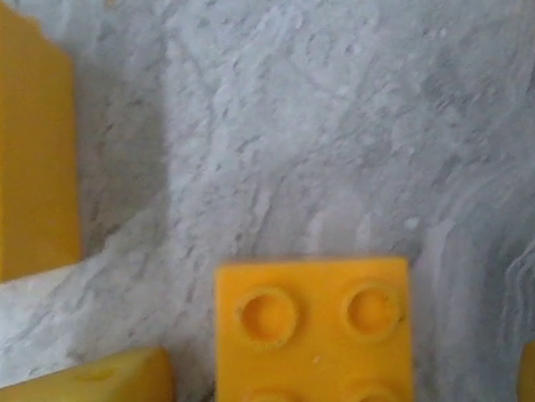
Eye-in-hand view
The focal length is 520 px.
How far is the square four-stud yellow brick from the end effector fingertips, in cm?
1.3 centimeters
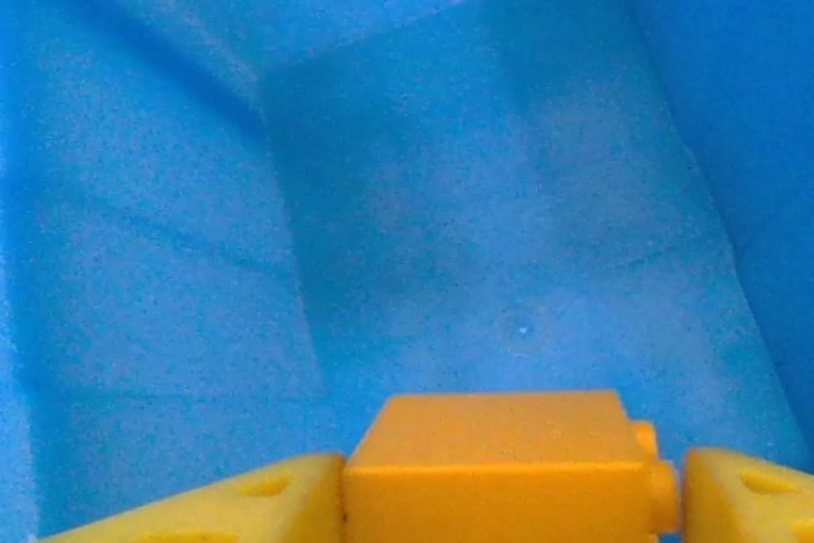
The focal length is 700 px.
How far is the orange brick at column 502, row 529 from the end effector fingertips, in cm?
1.0 centimeters
